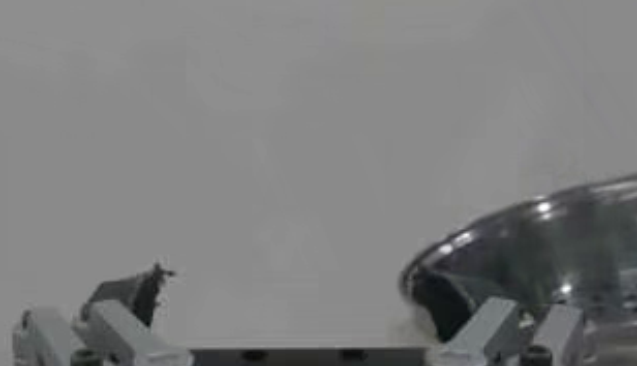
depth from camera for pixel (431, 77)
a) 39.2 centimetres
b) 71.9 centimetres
b) 71.9 centimetres
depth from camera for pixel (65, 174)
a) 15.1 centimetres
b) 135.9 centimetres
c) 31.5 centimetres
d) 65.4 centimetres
d) 65.4 centimetres
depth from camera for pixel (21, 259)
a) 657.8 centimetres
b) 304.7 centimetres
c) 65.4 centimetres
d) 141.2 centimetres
c) 65.4 centimetres
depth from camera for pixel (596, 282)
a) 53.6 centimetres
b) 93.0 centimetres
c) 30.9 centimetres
a) 53.6 centimetres
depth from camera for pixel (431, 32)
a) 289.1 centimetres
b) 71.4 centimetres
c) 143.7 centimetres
b) 71.4 centimetres
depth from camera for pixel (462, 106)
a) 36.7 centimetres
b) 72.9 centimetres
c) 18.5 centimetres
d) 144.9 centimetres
b) 72.9 centimetres
